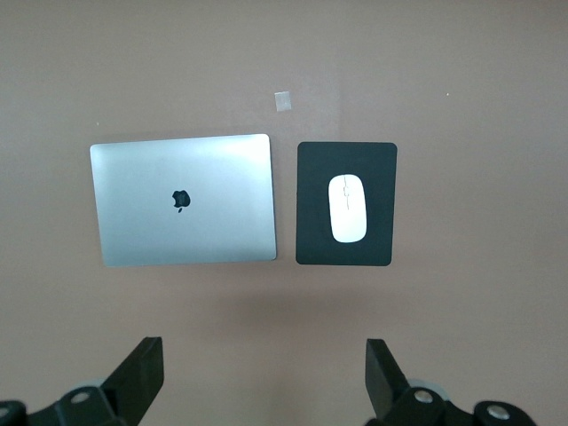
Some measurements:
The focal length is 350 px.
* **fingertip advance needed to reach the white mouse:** 41 cm
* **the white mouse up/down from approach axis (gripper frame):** Up 4 cm
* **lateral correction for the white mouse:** Right 11 cm
